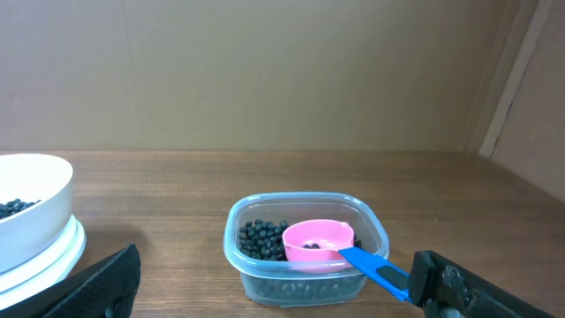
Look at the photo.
* **fingers closest to the pink scoop or the blue scoop handle:** blue scoop handle
* **the white bowl seen at (36, 175) horizontal offset from tool tip (millimetres):** left 301
* **the white bowl seen at (36, 175) depth along approach from the jaw tips (millimetres):** 235
